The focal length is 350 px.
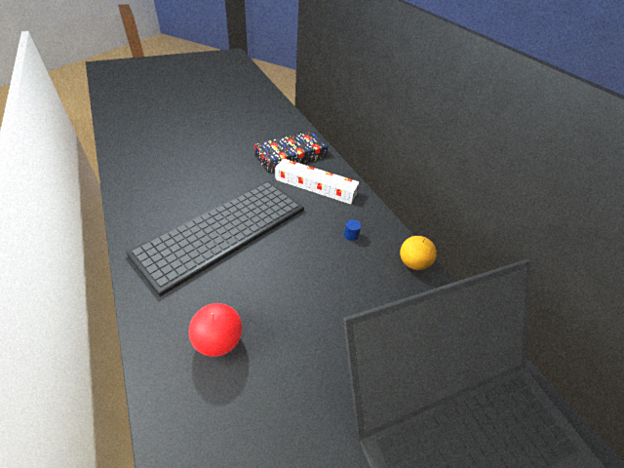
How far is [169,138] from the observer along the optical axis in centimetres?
98.1

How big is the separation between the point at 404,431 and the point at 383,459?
48mm

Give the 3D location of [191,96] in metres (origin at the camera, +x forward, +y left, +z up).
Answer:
(1.173, 0.409, 0.469)

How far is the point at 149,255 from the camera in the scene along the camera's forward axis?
66.6cm

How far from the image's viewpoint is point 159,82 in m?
1.228

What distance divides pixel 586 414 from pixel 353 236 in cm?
70.9

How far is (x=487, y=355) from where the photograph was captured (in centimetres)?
52.7

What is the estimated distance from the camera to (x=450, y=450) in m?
0.473

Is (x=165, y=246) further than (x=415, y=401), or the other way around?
(x=165, y=246)

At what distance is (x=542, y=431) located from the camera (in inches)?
19.67

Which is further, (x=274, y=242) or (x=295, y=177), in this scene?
(x=295, y=177)

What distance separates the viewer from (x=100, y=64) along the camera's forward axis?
129.6cm

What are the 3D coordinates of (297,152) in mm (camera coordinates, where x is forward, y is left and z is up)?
(911, 37, 215)

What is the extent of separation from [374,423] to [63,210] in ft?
3.227

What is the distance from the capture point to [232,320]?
52.9 centimetres

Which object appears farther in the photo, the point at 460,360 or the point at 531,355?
the point at 531,355

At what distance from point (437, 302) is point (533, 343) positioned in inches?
24.59
